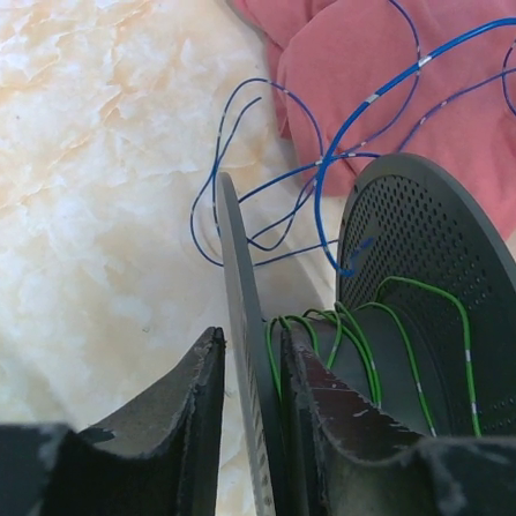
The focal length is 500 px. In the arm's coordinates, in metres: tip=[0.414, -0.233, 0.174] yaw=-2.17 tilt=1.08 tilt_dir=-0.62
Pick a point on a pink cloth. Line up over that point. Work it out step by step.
Pink cloth: pixel (339, 40)
Spot straight below the gripper: (251, 341)
Gap right in the picture: about 0.052 m
Gap up in the picture: about 0.174 m
Picture right, in the arm's axes = (cos(yaw), sin(yaw)) = (cos(-2.17), sin(-2.17)) = (-0.564, -0.826)
Picture up, in the arm's axes = (-sin(yaw), cos(yaw)) = (0.826, -0.564)
Move = gap right * picture right + gap up * picture up = 0.052 * (-0.564, -0.826) + 0.174 * (0.826, -0.564) = (0.114, -0.141) m
Target = tip + move = (0.414, -0.233) + (0.114, -0.141) = (0.528, -0.374) m
Length of the move = sqrt(0.114^2 + (-0.141)^2) = 0.181 m
Lined up to begin with (within 0.02 m)? 0.181 >= 0.02, so no
